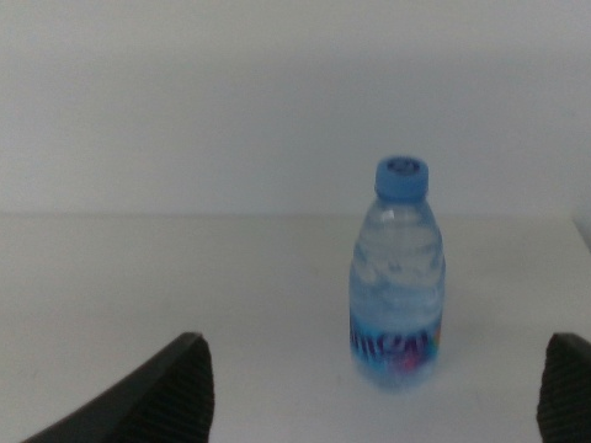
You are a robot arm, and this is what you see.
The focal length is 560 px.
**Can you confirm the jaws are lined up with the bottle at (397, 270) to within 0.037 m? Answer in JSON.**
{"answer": false}

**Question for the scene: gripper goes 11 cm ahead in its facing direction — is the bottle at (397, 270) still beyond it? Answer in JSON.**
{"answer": true}

